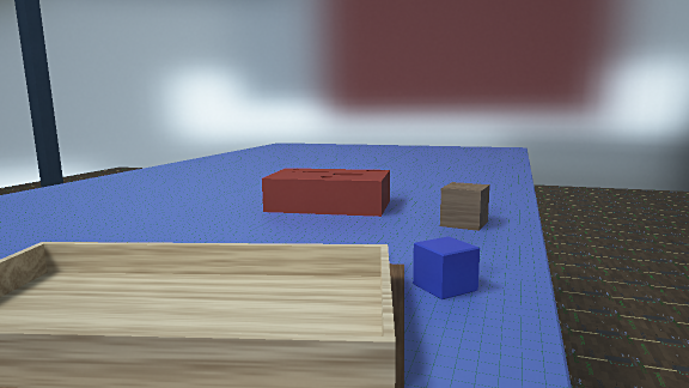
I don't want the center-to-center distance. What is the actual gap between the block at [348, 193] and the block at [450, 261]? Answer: 22.6 centimetres.
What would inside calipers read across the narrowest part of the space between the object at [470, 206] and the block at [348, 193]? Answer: 8.4 centimetres.
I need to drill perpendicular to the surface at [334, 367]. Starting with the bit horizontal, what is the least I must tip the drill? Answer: 0 deg.
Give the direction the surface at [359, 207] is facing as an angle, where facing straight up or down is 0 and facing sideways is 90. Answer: 90 deg.
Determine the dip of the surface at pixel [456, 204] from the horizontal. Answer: 90 deg.
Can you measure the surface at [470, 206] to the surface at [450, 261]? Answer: 21.0 centimetres.
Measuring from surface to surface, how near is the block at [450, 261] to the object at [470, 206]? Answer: 16.2 centimetres.
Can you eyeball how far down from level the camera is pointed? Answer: 11 deg.
